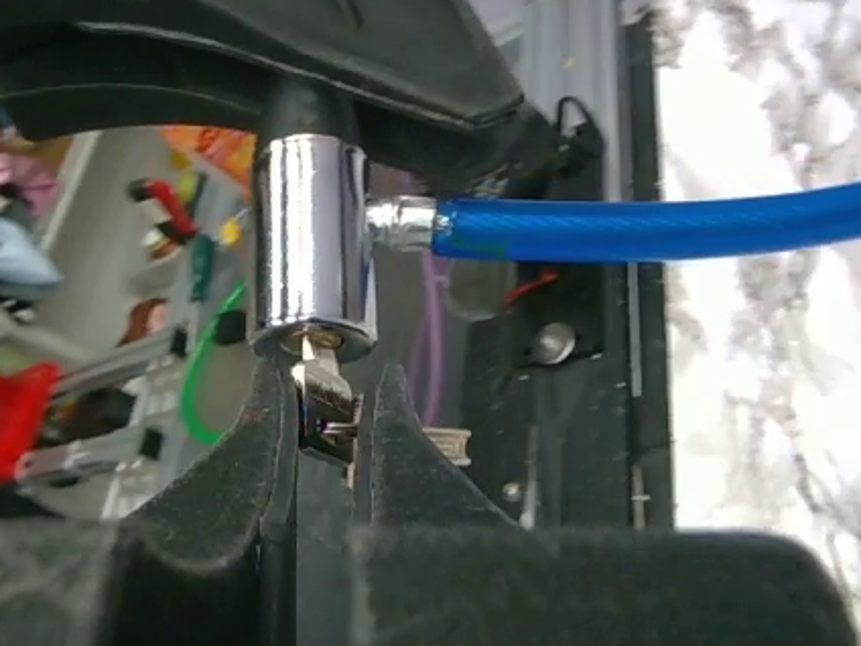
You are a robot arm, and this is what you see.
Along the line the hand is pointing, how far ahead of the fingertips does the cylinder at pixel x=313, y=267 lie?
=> Approximately 0.8 centimeters.
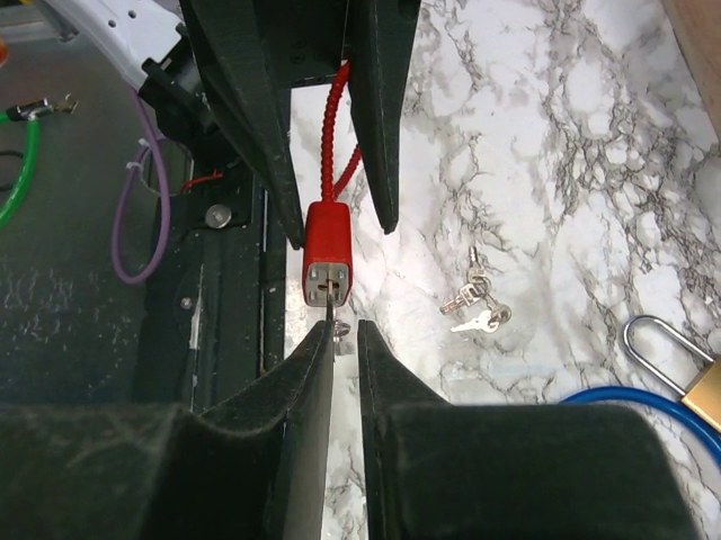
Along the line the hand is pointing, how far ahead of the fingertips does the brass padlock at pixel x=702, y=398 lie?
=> Approximately 6.9 centimeters.
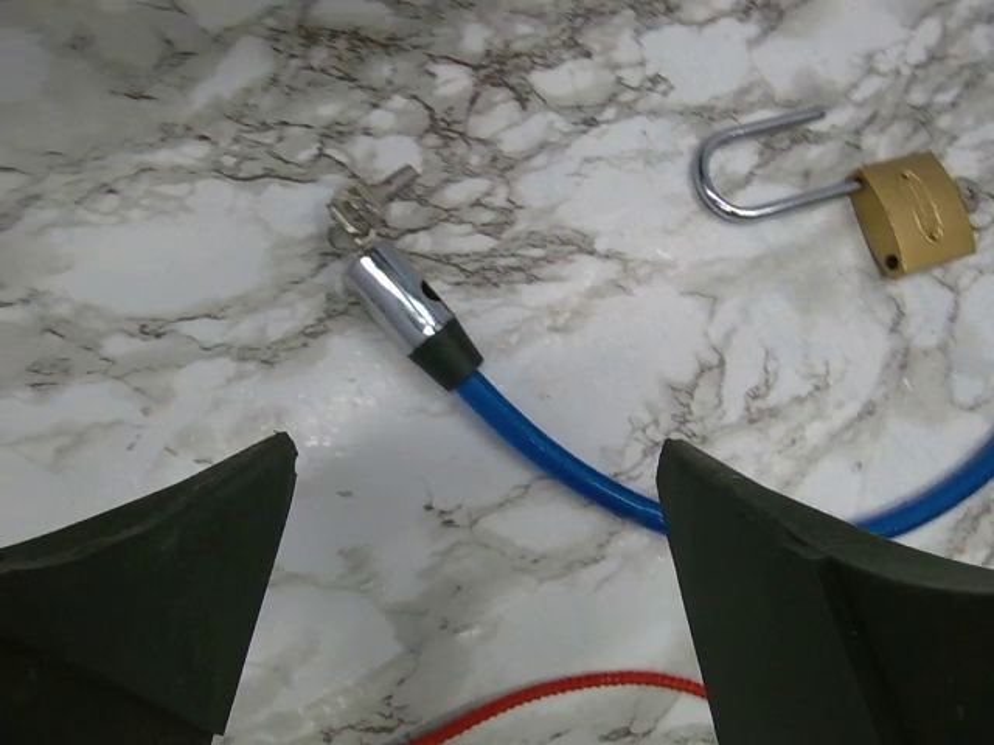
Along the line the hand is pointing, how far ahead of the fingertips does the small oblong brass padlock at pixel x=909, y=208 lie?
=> Approximately 16.4 centimeters.
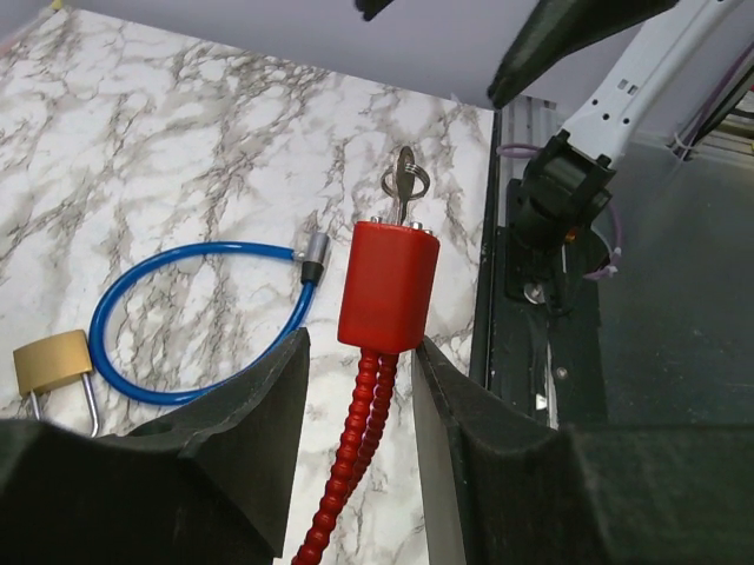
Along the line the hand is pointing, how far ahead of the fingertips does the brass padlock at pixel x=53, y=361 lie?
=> Approximately 12.8 centimeters.
